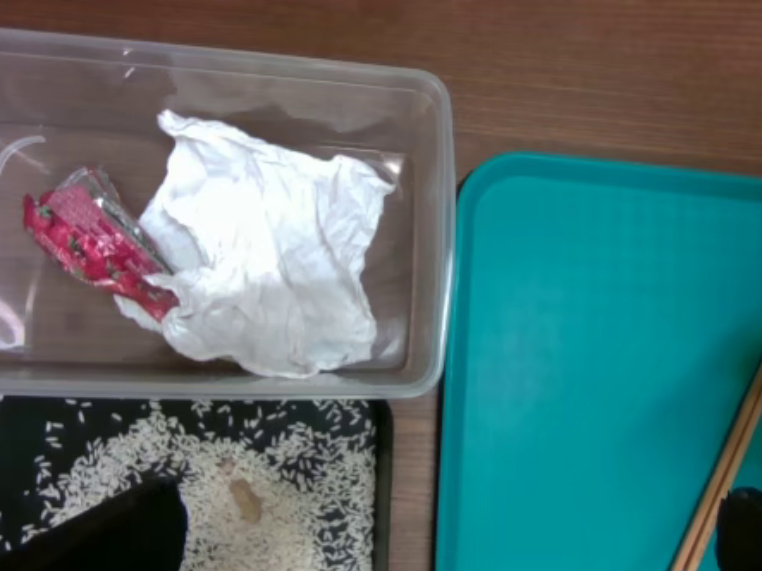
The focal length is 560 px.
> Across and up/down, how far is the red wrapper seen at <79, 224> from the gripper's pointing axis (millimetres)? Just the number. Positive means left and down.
232, 30
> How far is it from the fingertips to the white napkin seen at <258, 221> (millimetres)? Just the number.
321
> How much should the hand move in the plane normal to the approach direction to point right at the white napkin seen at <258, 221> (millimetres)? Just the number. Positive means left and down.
132, 38
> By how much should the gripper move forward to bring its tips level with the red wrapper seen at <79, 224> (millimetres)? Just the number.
260
